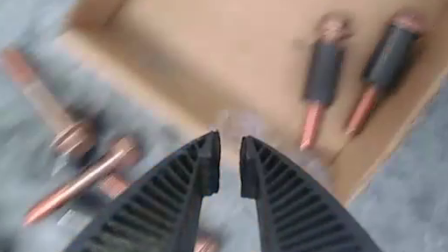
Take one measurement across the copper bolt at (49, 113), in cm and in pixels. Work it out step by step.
Actual span ≈ 7.5 cm
Opposite edges: (2, 64), (86, 152)
Span in pixels = √((86 − 2)² + (152 − 64)²) = 122 px
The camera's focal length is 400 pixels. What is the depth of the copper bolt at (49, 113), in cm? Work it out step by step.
Distance from the camera = focal length × actual span ÷ span in pixels = 400 × 7.5 ÷ 122 = 24.6 cm
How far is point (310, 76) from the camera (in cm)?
23.8
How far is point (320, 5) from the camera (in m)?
0.245
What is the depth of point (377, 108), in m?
0.243
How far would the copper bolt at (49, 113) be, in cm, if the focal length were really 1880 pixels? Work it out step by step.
Distance from the camera = focal length × actual span ÷ span in pixels = 1880 × 7.5 ÷ 122 = 115.6 cm
